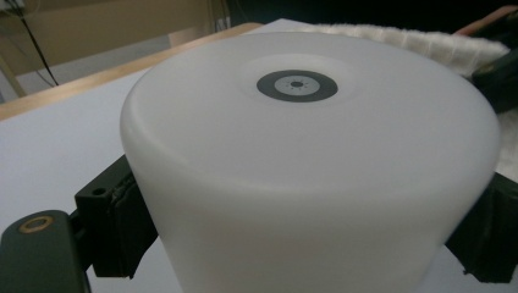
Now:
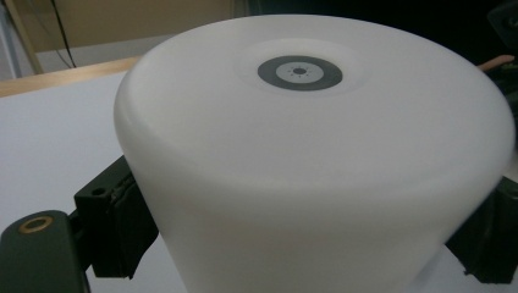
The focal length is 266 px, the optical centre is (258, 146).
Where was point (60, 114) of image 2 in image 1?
[31, 141]
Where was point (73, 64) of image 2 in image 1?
[55, 82]
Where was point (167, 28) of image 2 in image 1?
[146, 33]
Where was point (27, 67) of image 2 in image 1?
[10, 92]
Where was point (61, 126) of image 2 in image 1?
[33, 154]
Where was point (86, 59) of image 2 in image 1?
[68, 75]
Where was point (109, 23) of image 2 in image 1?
[86, 36]
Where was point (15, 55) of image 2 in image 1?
out of view
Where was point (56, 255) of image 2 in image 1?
on the gripper
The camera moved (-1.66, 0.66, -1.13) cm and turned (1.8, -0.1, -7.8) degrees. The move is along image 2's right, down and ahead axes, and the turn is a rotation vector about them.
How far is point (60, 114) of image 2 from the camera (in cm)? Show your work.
Same point in image 1: (31, 141)
Lens distortion: small
With the camera's turn undone = (31, 141) rotated by (-1.8, 0.1, 7.8) degrees = (34, 119)
Shift in x = 34 - 60 = -26 px
Pixels from centre = 34 - 258 = -224 px
Depth = (focal length · move right - pixels from centre · move ahead) / shift = (266 · (-1.66) - (-224) · (-1.13)) / (-26) = (-441.56 - 253.12) / (-26) = -694.68 / (-26) = 26.7 cm
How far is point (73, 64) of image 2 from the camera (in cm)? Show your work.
Same point in image 1: (55, 82)
Lens distortion: small
With the camera's turn undone = (55, 82) rotated by (-1.8, 0.1, 7.8) degrees = (67, 64)
Shift in x = 67 - 73 = -6 px, too small to triangulate
Estimated depth ≈ 136.5 cm
